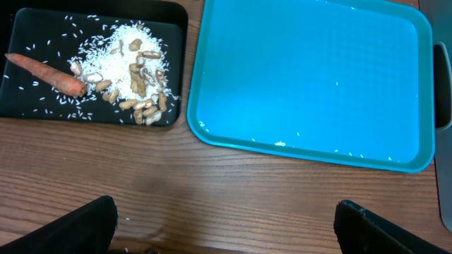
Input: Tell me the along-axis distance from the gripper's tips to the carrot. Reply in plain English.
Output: The approach depth from the fingertips to the carrot is about 22.7 centimeters.
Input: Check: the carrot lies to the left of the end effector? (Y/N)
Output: Y
